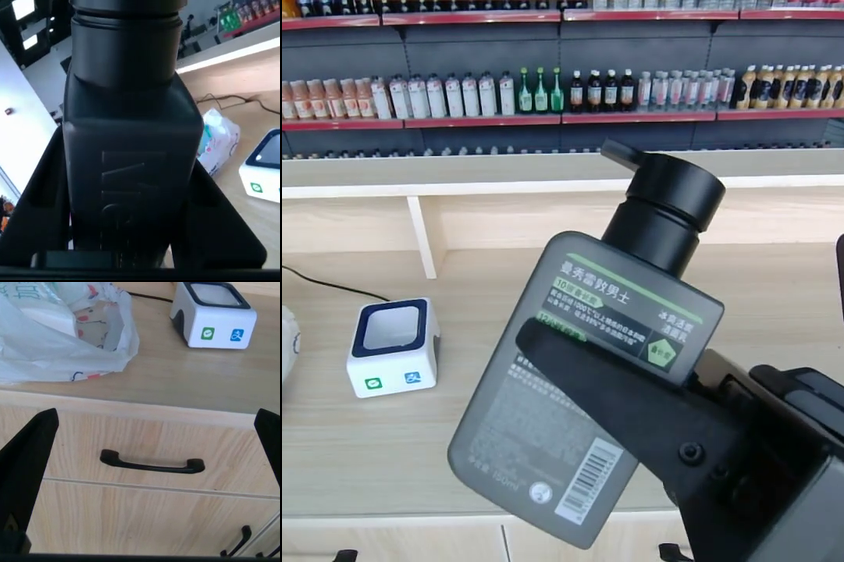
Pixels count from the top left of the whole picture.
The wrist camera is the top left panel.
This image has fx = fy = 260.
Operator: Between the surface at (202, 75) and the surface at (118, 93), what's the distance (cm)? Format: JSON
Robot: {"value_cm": 104.1}
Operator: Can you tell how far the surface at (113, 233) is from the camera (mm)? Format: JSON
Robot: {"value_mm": 82}
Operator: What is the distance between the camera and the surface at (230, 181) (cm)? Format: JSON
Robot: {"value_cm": 49.5}
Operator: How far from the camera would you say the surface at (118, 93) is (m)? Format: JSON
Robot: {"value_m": 0.068}
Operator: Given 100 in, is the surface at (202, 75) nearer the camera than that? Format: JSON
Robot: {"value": true}
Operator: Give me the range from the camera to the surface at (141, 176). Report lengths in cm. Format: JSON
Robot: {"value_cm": 7.0}
